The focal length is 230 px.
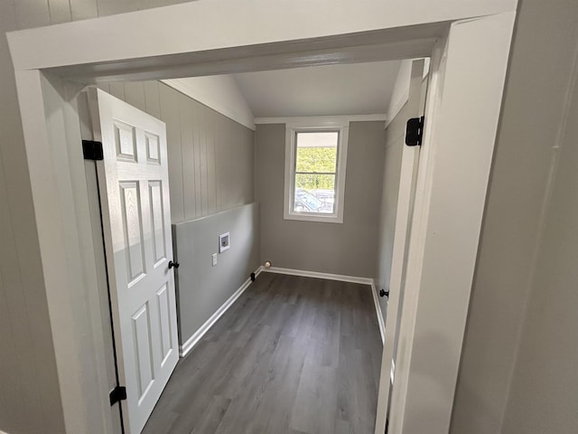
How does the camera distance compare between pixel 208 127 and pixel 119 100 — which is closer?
pixel 119 100

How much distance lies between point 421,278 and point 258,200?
3.34 m

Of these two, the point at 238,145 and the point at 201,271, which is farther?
the point at 238,145

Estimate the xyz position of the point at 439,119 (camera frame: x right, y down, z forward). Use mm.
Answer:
(364, -235, 562)

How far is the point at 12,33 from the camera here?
822 mm

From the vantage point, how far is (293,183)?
3.72 metres

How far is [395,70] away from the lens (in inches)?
97.1

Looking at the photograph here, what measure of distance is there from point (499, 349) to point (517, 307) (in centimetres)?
12

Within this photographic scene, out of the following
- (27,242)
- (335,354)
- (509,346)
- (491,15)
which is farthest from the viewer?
(335,354)

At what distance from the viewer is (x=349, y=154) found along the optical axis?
11.0 ft

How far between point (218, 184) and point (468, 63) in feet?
8.05

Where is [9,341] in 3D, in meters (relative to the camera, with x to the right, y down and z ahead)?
(-1.41, 0.62, 1.17)

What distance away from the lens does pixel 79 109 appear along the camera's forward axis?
997mm

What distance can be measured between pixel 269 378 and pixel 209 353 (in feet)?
2.04

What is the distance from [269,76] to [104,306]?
2707 mm

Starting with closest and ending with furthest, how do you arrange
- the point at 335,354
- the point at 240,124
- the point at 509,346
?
the point at 509,346 → the point at 335,354 → the point at 240,124

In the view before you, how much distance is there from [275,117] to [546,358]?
3.59 m

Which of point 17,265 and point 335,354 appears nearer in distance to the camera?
point 17,265

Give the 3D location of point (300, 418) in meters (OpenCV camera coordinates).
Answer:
(0.08, 1.34, 1.55)

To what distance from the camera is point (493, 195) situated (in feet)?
1.83

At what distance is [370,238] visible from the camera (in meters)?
3.43

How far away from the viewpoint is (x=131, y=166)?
128 cm

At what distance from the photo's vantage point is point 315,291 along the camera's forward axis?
330 centimetres
